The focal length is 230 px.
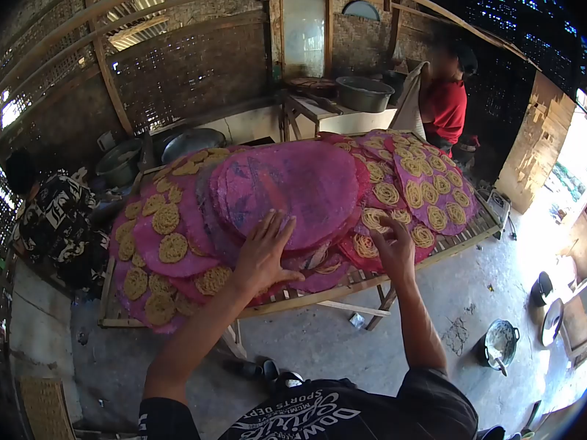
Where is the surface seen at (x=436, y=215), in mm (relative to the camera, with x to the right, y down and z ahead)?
(404, -13, 544)

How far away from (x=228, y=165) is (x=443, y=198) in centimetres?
64.0

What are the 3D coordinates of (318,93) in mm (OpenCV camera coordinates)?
(171, -816, 1289)

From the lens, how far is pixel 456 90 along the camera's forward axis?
0.744m

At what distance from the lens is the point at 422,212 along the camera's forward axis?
21.43 inches

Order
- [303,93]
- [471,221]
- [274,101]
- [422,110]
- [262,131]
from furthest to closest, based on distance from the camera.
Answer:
[262,131]
[274,101]
[303,93]
[422,110]
[471,221]

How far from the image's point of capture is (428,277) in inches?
55.14

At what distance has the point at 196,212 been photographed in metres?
0.493

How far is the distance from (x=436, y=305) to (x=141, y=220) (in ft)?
5.572

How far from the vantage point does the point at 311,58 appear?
4.989 ft

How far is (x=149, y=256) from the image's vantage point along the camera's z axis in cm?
45.0

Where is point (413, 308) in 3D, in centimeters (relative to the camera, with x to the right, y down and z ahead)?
(22.3, 16.5, 35.2)

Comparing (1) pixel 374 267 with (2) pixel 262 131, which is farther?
(2) pixel 262 131

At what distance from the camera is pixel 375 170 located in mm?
599

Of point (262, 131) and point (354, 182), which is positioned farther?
point (262, 131)

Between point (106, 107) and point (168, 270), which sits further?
point (106, 107)

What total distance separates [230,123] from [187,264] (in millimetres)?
1446

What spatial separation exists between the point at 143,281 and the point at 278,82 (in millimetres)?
1646

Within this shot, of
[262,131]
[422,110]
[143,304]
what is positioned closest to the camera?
[143,304]

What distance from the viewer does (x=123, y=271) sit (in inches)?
17.08

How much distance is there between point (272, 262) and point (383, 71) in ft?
7.400

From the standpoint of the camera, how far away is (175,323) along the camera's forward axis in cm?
37.5

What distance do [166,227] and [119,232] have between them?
0.189m
